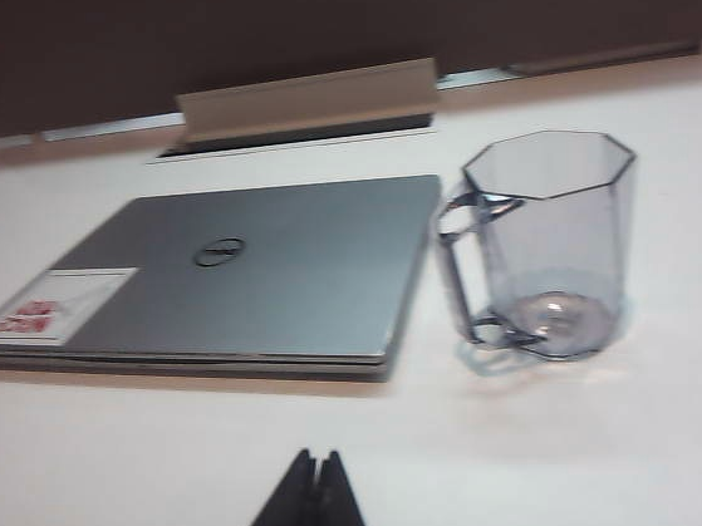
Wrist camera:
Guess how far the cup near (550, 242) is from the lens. ~10.6 inches
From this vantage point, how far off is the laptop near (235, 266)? ~16.9 inches
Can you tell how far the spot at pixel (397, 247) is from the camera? ~15.7 inches
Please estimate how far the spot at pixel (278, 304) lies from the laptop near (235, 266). ~2.8 inches
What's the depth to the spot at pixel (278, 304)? ~14.7 inches
